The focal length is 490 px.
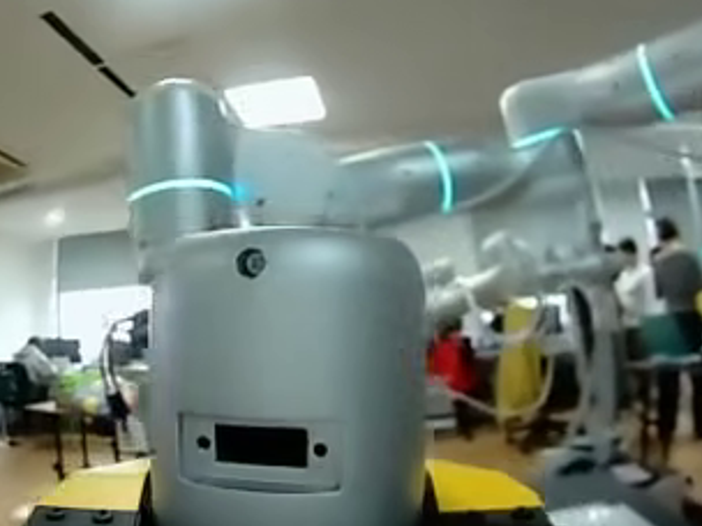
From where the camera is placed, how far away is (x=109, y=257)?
16.664 ft

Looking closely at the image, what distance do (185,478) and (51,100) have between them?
11.256ft

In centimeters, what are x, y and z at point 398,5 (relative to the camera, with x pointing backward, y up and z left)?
(-236.2, 137.4, -28.3)

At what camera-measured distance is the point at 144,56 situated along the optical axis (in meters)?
2.464

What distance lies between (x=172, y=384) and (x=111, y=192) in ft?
15.827

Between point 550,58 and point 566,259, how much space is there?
1844mm

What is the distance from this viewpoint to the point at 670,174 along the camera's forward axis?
4608mm

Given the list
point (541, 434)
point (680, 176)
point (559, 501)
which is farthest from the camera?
point (680, 176)

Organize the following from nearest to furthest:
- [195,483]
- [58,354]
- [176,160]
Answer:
1. [195,483]
2. [176,160]
3. [58,354]

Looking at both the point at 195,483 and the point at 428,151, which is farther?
the point at 428,151

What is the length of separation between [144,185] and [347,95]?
3.121m

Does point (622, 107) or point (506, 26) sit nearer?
point (622, 107)

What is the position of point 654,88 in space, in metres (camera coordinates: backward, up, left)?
(-0.482, 0.205, -0.373)

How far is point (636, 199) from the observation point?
479.1cm

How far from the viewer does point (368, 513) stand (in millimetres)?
72

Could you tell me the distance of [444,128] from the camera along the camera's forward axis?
3.965m

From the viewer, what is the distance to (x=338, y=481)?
0.071m

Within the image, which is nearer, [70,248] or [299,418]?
[299,418]

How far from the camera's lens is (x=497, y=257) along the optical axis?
1448 mm

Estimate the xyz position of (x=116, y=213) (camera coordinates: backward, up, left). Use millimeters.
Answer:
(-4773, 529, 2484)

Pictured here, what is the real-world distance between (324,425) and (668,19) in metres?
3.441

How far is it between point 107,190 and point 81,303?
162.2cm

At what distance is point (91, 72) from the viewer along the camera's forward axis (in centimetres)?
249.6
